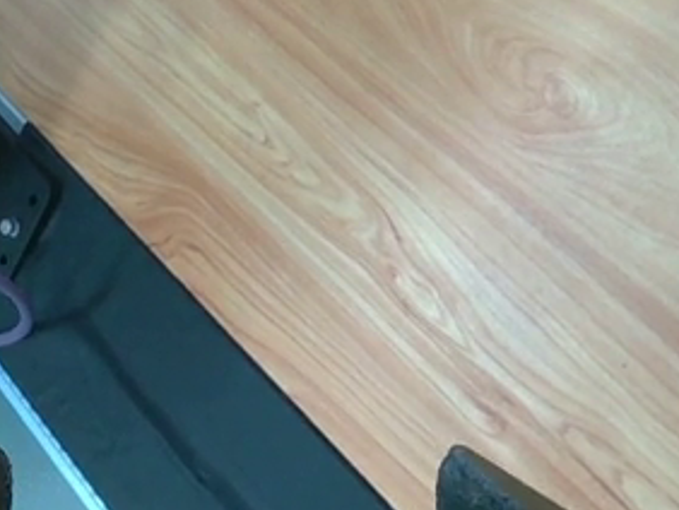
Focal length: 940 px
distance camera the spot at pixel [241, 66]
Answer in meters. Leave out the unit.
0.432

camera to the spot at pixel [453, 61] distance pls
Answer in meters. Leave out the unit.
0.376

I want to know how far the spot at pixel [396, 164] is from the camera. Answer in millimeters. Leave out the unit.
387

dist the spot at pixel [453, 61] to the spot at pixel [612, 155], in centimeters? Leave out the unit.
7.4

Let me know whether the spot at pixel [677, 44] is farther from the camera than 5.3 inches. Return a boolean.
true

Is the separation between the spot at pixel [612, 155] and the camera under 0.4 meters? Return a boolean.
true

